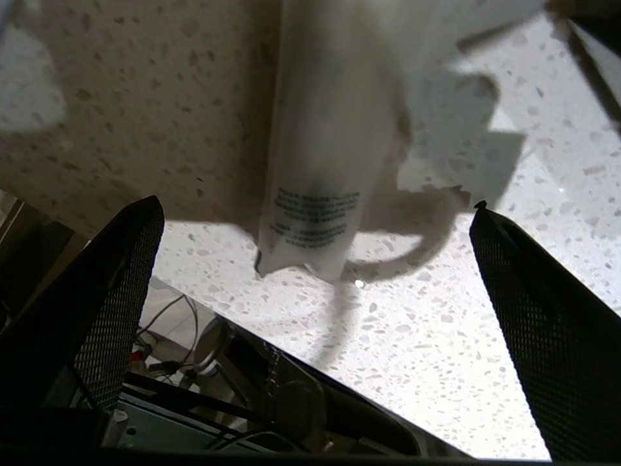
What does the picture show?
A pale plastic packet with small printed text lies on a speckled countertop between two dark gripper fingers, with cables and dark equipment below the counter's edge.
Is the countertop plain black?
No, the countertop is a pale, speckled surface.
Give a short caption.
Gripper over a printed plastic packet
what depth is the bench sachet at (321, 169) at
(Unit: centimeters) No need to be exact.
11 cm
